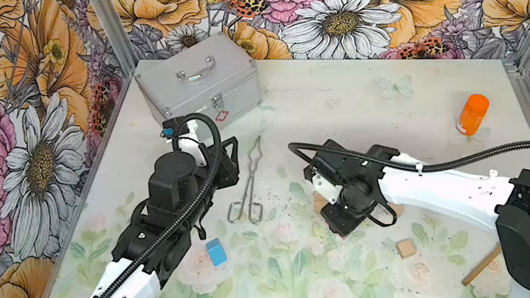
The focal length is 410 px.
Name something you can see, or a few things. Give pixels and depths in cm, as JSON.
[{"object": "thin wood stick", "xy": [483, 264], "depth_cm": 85.9}, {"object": "metal tongs", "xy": [255, 208], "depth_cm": 93.2}, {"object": "orange plastic bottle", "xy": [477, 106], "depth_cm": 101.5}]
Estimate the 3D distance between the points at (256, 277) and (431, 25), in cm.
80.6
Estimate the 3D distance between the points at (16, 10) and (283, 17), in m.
0.602
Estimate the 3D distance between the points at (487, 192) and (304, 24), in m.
0.771
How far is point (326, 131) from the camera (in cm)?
107.6
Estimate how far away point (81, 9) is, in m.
1.005
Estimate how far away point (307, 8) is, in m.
1.119
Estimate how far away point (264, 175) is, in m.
0.984
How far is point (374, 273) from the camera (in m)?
0.850
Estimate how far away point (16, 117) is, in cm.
78.2
